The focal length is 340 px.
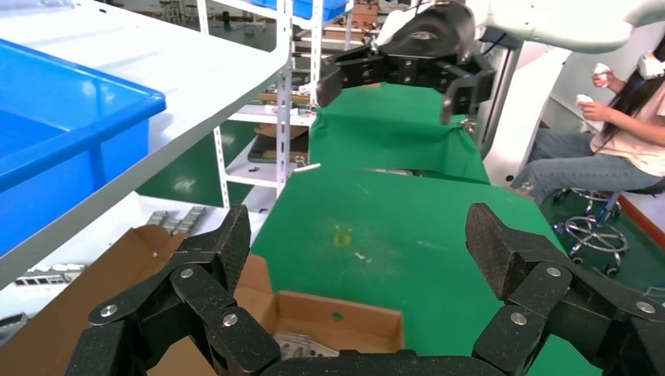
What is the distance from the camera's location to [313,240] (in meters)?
0.659

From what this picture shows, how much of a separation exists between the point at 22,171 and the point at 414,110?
1.341 m

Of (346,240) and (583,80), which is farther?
(583,80)

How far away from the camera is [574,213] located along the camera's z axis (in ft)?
7.308

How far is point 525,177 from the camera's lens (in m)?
1.696

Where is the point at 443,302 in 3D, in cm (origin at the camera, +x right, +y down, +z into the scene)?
(17.9, 18.0, 55.3)

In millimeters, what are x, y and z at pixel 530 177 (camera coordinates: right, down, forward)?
(968, -73, 1667)

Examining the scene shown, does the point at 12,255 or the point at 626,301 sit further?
the point at 12,255

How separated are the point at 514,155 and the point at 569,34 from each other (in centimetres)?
145.0

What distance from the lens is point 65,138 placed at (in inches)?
9.05

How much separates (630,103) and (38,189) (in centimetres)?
204.0

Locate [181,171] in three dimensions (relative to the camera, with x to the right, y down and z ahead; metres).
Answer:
(-1.003, -0.134, 2.248)

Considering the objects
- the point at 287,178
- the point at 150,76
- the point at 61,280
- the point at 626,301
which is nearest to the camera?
the point at 626,301

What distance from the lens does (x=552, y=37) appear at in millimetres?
510

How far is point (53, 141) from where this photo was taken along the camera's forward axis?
0.224 m

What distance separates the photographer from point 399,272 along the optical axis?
602 millimetres

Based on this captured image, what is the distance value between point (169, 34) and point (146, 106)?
440mm

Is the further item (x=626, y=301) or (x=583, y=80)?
(x=583, y=80)

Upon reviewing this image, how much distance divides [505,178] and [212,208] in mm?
1611

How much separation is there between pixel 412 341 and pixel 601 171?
5.075 ft

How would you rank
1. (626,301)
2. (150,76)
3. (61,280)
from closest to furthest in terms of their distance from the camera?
(626,301) < (150,76) < (61,280)

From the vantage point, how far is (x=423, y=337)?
0.497m

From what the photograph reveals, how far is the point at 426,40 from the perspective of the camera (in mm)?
322
